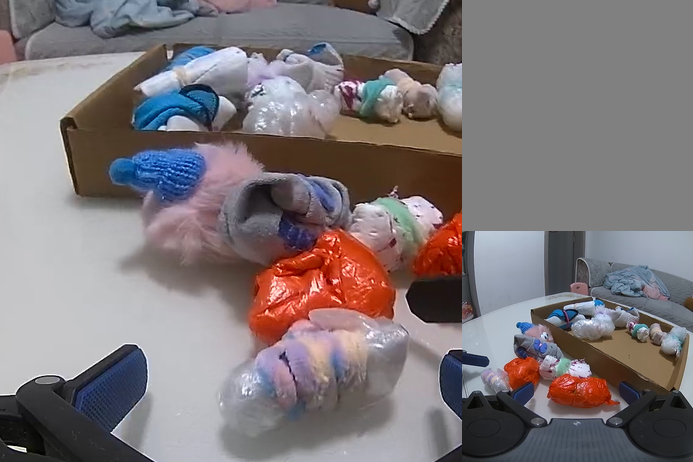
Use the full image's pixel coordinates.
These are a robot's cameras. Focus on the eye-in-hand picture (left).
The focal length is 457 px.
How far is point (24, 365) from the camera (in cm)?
15.9
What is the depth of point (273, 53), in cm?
42.3
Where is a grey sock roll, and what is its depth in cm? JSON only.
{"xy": [280, 214], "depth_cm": 17.6}
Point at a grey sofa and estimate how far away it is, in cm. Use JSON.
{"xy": [236, 33], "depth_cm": 120.3}
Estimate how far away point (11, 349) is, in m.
0.164
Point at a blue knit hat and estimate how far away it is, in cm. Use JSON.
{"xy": [182, 196], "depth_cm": 19.4}
